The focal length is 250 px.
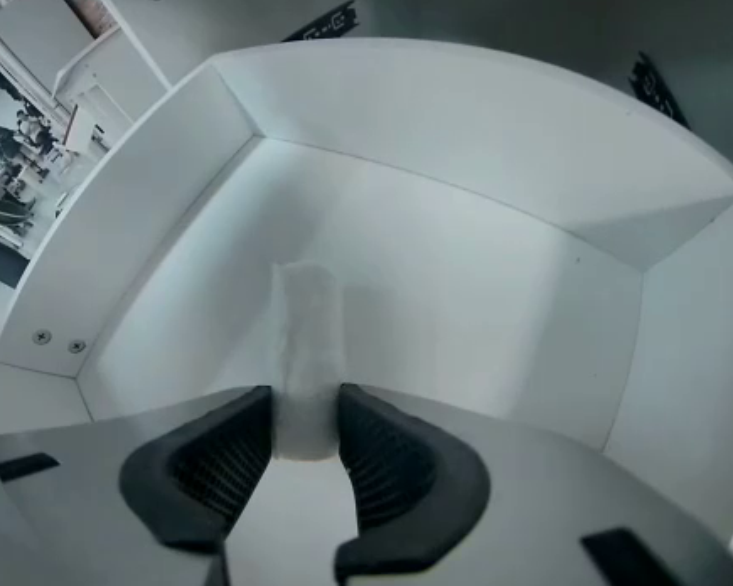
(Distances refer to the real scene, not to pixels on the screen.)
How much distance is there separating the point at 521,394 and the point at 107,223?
26.9 cm

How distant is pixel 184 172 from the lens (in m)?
0.148

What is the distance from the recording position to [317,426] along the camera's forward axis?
0.105m

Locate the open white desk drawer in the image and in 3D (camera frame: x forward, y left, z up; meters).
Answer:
(482, 152), at (0.122, -0.065, 0.072)

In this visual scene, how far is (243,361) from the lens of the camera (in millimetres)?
134

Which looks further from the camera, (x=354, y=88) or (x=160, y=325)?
(x=160, y=325)

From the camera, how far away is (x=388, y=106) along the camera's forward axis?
11.9cm

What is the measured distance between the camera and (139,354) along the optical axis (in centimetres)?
13.5

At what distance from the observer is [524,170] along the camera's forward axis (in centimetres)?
12.0

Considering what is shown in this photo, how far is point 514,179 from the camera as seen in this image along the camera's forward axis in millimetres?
128

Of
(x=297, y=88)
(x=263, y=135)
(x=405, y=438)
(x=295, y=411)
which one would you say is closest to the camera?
(x=405, y=438)

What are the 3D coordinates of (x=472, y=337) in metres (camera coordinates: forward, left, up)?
(0.131, -0.055, -0.023)

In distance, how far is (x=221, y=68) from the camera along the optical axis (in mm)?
123

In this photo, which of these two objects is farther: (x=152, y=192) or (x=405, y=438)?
(x=152, y=192)

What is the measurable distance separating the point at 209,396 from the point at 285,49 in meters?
0.212

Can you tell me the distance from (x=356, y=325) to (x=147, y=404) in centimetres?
14.9

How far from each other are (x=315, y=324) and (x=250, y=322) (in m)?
0.059

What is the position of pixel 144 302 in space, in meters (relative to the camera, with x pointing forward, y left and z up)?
(0.145, 0.163, -0.012)
